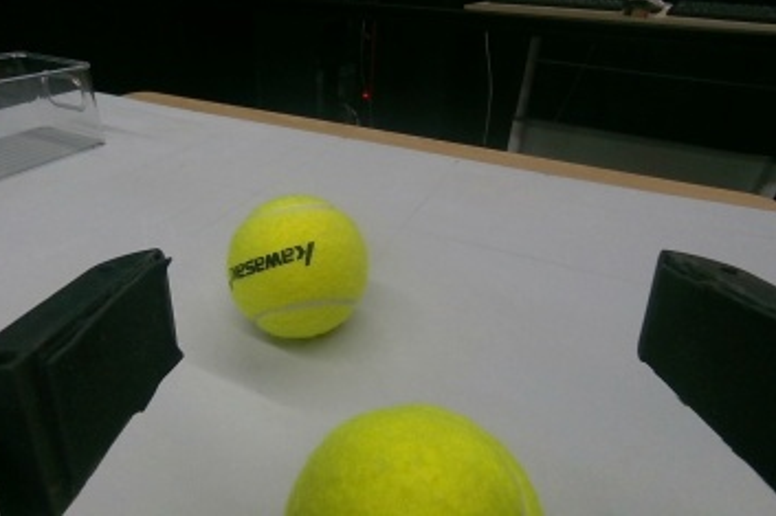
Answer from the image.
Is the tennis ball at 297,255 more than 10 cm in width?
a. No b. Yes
a
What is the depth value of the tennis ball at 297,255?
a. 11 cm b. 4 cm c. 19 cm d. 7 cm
c
